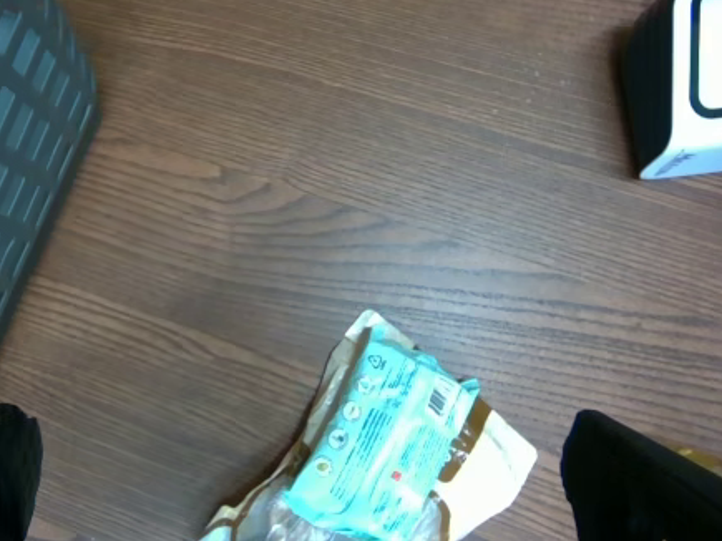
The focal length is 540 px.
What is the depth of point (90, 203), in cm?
41.6
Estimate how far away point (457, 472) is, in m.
0.35
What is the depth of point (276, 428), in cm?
38.5
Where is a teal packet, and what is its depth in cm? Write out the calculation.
Pixel: (364, 483)
Opposite edges: (331, 415), (438, 472)
Apparent span = sqrt((438 - 331)**2 + (472 - 415)**2) = 121 px
Physical span ~ 7.4 cm
Distance = focal length * physical span / apparent span = 540 * 7.4 / 121 = 33.0 cm
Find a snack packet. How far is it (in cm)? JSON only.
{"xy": [409, 462], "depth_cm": 33.1}
